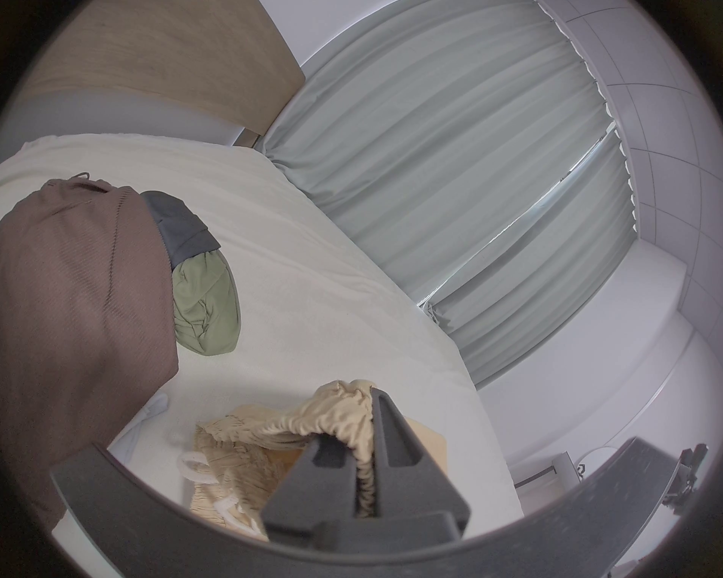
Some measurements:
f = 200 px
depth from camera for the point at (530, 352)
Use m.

1.548

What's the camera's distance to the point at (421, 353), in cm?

73.6

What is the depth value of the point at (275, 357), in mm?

263

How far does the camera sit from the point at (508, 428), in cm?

129.8

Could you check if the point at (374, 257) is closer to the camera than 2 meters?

yes

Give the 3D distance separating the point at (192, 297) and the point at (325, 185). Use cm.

97.6

